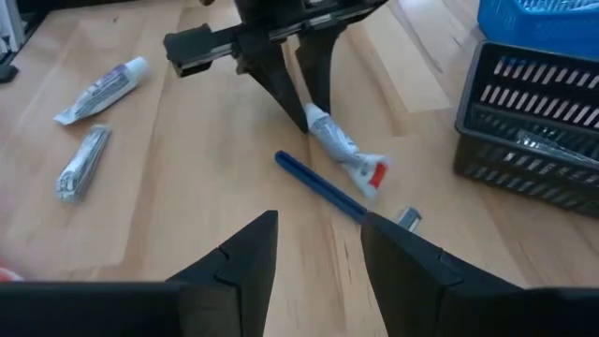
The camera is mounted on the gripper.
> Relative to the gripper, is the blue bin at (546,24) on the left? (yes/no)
No.
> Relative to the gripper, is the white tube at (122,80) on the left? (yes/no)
Yes.
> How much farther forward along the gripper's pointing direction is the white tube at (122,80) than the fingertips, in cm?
The white tube at (122,80): 21.4 cm.
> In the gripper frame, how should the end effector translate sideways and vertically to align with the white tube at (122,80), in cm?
It's 18.3 cm to the left and 3.5 cm up in the gripper's frame.
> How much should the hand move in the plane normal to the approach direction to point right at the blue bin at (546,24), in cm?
Aligning the claw with the blue bin at (546,24) in the end effector's frame takes 20.6 cm to the right and 8.2 cm up.
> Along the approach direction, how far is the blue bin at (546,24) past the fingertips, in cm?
Roughly 19.5 cm.
